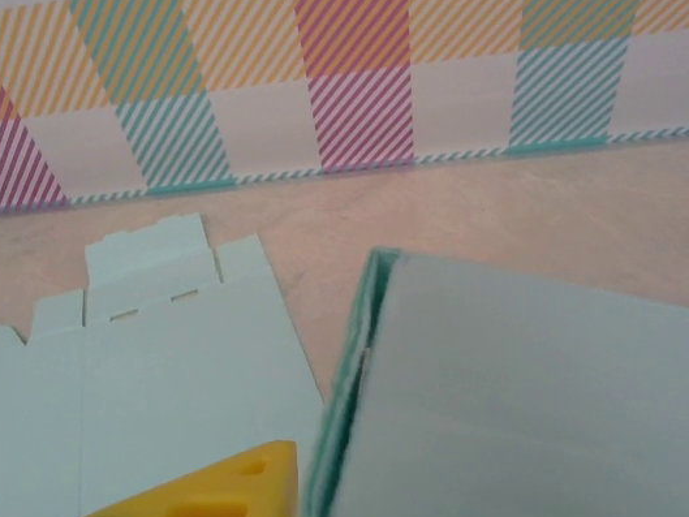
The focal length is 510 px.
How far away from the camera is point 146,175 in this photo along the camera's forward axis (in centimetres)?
49.5

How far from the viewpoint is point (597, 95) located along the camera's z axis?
45.1cm

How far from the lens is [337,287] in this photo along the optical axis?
359 mm

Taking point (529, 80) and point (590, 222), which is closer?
point (590, 222)

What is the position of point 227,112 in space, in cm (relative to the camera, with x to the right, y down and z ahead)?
(-10.4, -12.9, 45.4)

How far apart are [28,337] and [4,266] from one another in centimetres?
10.4

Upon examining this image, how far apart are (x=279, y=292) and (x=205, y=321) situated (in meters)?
0.055

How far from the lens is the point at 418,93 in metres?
0.446

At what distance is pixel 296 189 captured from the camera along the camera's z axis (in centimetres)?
45.3

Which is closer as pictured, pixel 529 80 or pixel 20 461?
pixel 20 461

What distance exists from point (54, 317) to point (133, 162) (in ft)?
0.586

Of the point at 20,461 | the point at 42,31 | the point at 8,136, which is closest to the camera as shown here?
the point at 20,461

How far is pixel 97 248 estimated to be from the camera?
407 mm

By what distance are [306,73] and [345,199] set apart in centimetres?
11.1

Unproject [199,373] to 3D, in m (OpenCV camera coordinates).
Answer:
(-0.091, 0.072, 0.316)

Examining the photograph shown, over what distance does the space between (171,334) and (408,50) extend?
11.41 inches

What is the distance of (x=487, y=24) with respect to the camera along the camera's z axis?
411 mm

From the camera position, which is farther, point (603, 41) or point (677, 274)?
point (603, 41)

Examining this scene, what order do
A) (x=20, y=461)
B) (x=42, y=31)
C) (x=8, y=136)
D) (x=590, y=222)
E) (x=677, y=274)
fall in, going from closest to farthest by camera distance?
(x=20, y=461) < (x=677, y=274) < (x=590, y=222) < (x=42, y=31) < (x=8, y=136)

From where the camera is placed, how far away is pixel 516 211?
0.397 metres

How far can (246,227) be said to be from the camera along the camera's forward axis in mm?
423

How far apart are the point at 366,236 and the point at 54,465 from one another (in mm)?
255

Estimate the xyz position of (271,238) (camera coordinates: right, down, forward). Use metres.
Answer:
(-0.058, -0.015, 0.407)
